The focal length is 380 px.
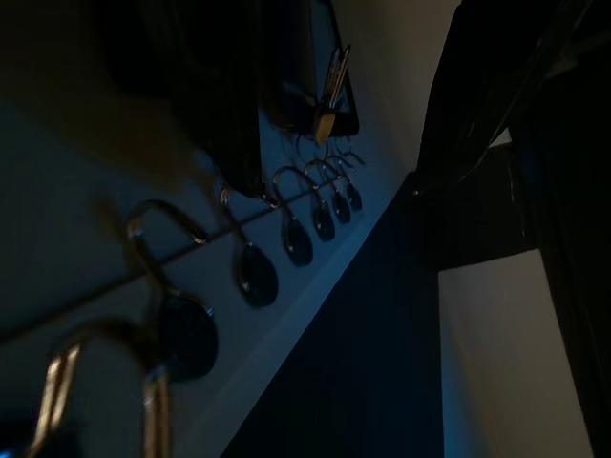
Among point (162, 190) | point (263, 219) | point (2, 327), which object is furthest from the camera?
point (263, 219)

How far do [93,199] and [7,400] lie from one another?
0.039 meters

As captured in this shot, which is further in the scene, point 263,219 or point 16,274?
point 263,219

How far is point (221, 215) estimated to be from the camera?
4.29 inches

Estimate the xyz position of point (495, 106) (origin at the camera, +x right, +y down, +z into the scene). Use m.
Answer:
(0.037, -0.026, 0.072)

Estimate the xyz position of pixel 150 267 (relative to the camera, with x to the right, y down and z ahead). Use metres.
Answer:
(-0.035, 0.006, 0.085)

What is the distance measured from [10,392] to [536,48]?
109 millimetres

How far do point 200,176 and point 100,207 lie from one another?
0.032 metres

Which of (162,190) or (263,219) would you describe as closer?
(162,190)

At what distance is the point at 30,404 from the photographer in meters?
0.068

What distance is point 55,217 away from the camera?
0.232 feet

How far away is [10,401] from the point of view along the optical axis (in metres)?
0.066

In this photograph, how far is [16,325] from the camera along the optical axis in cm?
6.6

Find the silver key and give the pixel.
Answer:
[326,111]

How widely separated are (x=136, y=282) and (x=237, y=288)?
0.106 ft

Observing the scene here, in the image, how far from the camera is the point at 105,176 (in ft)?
0.258

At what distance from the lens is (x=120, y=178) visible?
8.1cm

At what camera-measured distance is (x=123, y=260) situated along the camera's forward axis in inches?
3.17
